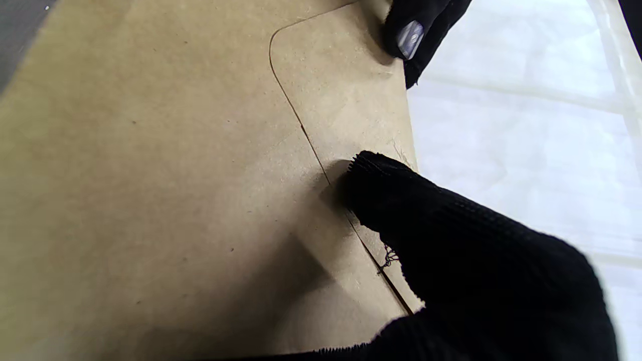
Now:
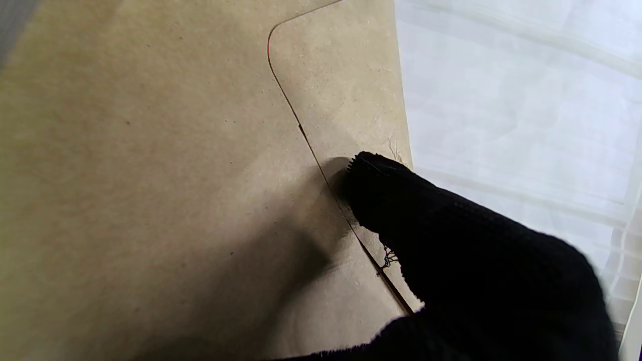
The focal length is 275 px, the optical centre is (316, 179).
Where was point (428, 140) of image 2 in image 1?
hidden
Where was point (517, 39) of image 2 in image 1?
[483, 92]
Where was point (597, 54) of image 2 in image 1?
[565, 96]
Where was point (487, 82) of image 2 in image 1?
[464, 133]
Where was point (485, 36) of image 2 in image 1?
[451, 92]
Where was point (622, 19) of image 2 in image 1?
[578, 63]
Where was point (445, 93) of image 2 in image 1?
[424, 148]
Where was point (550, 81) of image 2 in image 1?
[528, 125]
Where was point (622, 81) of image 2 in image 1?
[599, 117]
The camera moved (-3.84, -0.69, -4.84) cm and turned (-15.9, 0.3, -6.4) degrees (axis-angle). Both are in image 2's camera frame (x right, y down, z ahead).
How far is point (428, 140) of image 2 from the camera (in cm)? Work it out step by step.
Same point in image 1: hidden, so can't triangulate
Depth by eye ≈ 53.5 cm
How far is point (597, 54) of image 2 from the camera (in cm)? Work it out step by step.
Same point in image 1: (565, 96)
Lens distortion: too large to triangulate
Depth by eye ≈ 58.6 cm
